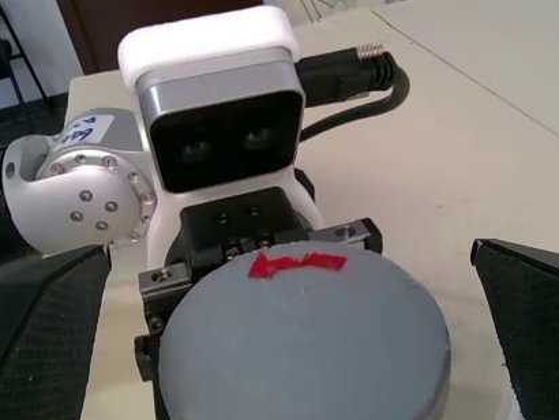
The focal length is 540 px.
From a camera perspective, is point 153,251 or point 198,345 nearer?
point 198,345

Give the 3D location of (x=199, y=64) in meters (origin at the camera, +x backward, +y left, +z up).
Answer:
(-0.134, 0.020, 0.036)

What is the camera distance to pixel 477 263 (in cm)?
10.1

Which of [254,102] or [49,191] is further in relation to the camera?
[49,191]

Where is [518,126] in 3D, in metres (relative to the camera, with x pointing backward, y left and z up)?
(-0.427, -0.185, 0.065)

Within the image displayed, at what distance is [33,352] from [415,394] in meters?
0.054

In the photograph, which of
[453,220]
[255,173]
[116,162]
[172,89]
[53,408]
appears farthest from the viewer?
[453,220]

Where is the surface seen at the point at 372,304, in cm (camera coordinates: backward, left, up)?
(-9.4, -1.6, -1.6)

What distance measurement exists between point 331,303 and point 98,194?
0.161 metres

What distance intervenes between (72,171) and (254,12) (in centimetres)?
12.3

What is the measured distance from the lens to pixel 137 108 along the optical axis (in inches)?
5.47

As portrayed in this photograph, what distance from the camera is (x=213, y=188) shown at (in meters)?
0.166

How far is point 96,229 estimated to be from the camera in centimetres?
24.0

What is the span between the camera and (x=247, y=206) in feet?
0.554

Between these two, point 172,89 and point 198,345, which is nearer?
point 198,345

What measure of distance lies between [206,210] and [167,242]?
0.92 inches

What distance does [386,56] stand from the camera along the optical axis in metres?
0.161

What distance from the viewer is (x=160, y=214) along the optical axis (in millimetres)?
180

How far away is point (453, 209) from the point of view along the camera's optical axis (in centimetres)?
35.8

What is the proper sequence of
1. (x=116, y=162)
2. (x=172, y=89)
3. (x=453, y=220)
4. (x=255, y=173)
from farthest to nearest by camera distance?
(x=453, y=220), (x=116, y=162), (x=255, y=173), (x=172, y=89)

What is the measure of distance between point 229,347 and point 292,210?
8.0 centimetres

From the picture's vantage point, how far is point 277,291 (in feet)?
0.322
